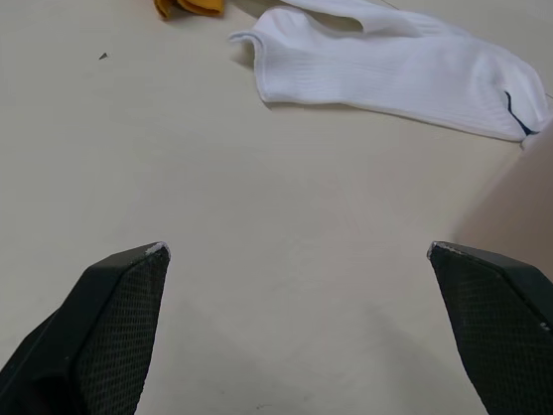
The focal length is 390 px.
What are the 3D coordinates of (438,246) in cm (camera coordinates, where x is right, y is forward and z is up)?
(4.1, 9.9, -1.0)

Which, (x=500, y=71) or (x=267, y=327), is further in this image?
(x=500, y=71)

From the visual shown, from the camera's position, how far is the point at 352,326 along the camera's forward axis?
15.5 cm

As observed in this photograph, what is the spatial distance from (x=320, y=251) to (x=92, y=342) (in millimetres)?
124

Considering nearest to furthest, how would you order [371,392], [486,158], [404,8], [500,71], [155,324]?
[155,324], [371,392], [486,158], [500,71], [404,8]

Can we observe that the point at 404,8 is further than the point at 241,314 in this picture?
Yes

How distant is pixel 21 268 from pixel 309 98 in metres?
0.165

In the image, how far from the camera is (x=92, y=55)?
223mm

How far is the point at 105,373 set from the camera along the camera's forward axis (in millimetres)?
63

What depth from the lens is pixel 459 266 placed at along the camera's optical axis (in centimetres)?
8.9

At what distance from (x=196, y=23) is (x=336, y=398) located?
238mm

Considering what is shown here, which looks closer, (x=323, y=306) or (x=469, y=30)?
(x=323, y=306)

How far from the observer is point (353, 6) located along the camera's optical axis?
27.2cm

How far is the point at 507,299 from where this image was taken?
7.0cm

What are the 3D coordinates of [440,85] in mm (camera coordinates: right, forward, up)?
(107, 255, 79)

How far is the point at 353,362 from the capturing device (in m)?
0.146

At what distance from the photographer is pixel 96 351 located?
6.0cm

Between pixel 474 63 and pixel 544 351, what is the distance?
10.36 inches

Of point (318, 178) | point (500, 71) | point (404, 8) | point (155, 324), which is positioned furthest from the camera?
point (404, 8)

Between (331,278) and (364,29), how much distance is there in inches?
7.39

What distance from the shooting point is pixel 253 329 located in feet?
0.485

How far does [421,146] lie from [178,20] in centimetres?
17.6

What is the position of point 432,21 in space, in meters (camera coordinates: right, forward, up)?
(0.118, 0.296, 0.140)
